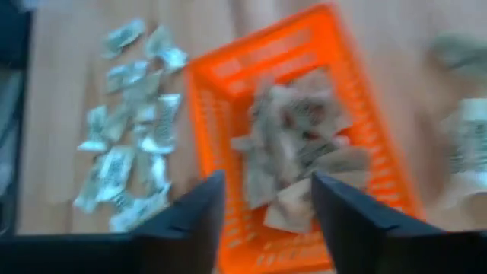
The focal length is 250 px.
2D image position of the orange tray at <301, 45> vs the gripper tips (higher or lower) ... higher
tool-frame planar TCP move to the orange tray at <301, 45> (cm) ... right: 3.0; up: 5.6
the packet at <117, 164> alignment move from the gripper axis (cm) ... left: 14.5; down: 6.0
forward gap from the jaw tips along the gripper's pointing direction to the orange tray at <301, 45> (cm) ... 10.0
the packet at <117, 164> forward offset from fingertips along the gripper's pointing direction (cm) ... 13.4
